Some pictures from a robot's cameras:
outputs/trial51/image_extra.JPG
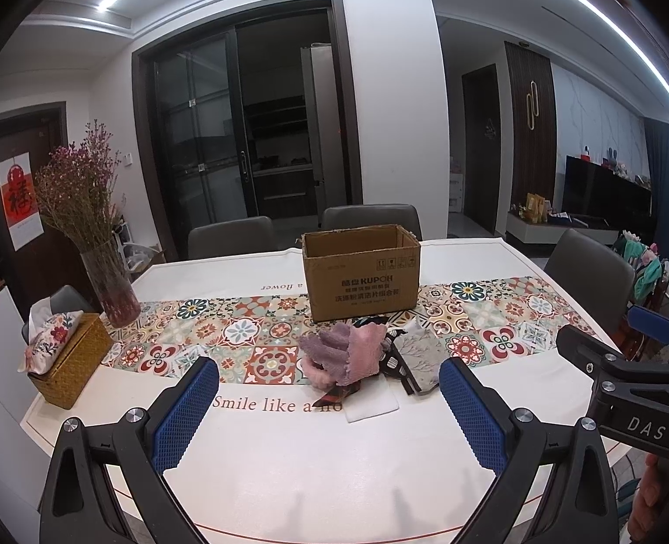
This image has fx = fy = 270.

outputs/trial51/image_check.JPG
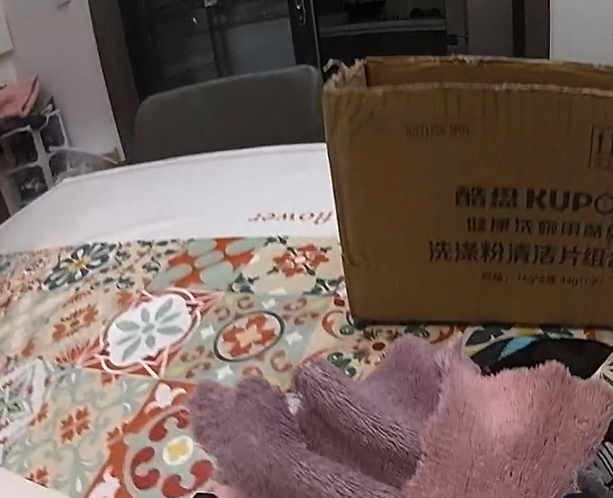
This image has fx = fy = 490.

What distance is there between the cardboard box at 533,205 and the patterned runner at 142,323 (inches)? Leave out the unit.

12

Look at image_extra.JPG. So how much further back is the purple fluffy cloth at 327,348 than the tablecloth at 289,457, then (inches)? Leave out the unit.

3

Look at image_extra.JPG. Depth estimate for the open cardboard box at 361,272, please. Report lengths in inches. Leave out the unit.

20

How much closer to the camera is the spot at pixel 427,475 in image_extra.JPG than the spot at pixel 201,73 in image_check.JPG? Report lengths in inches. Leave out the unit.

60

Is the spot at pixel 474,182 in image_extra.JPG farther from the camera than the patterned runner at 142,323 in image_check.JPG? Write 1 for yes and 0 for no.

1

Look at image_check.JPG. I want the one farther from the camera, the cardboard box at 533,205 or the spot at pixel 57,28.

spot at pixel 57,28

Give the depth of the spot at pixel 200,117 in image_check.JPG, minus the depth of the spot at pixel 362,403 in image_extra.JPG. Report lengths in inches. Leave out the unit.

18

